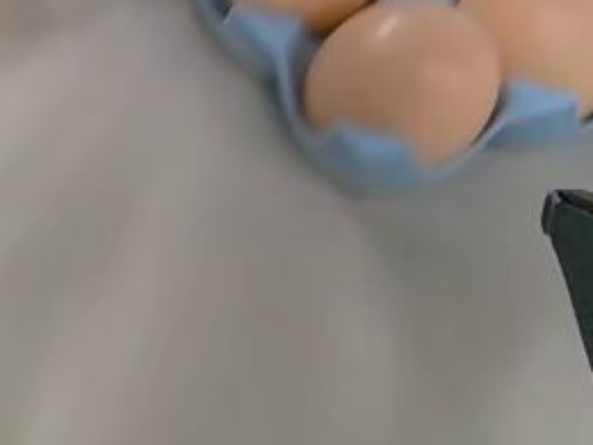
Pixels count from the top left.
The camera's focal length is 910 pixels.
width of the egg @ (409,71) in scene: 4.0 cm
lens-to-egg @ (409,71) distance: 19.2 cm
